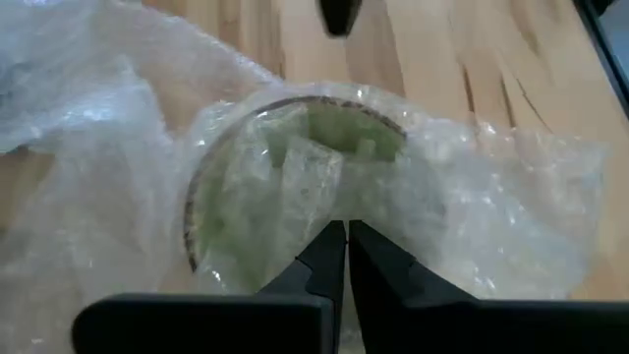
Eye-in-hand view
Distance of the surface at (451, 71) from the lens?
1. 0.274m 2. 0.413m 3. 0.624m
1.

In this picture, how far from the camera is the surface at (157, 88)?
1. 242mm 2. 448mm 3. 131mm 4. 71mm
1.

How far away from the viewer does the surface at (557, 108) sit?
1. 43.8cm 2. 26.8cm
2.

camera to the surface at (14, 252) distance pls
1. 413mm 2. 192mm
2.

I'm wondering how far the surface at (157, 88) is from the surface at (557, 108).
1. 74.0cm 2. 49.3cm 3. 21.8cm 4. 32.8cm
4.

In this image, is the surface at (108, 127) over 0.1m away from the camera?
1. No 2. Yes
2.

